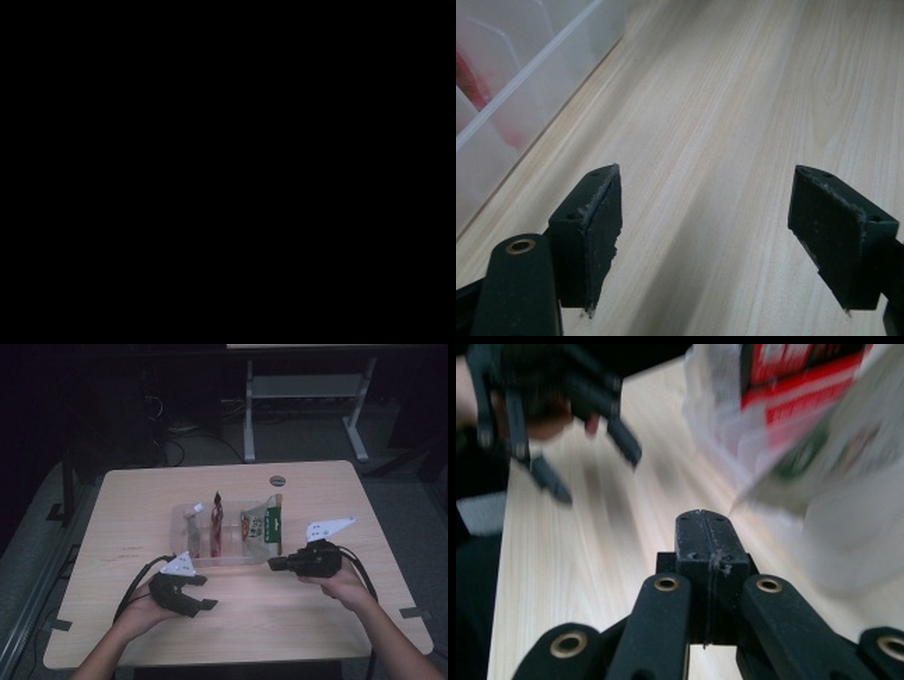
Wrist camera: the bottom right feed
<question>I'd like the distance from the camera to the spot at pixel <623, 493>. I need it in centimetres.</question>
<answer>Around 30.9 centimetres</answer>
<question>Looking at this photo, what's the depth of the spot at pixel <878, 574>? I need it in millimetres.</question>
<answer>Around 189 millimetres</answer>
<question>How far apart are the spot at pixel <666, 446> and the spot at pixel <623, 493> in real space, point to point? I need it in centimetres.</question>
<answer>Around 8.1 centimetres</answer>
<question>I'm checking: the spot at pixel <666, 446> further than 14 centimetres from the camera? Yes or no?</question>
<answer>Yes</answer>
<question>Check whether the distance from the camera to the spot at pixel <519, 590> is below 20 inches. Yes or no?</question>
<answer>Yes</answer>
